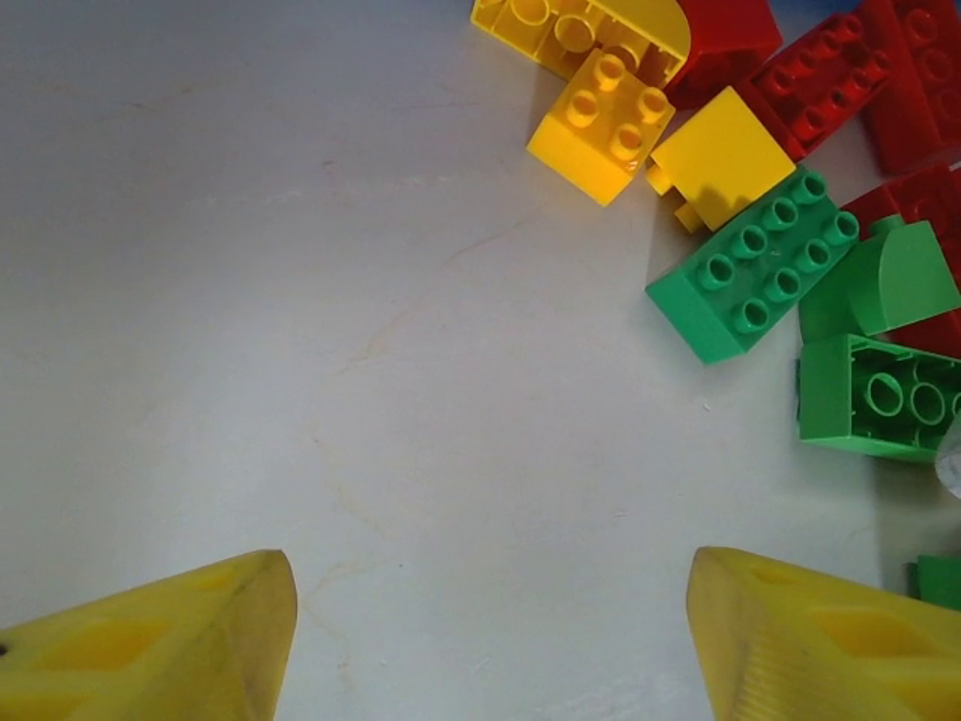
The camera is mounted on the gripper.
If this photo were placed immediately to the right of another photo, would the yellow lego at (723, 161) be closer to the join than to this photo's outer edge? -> no
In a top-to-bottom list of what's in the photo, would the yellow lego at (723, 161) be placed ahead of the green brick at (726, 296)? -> yes
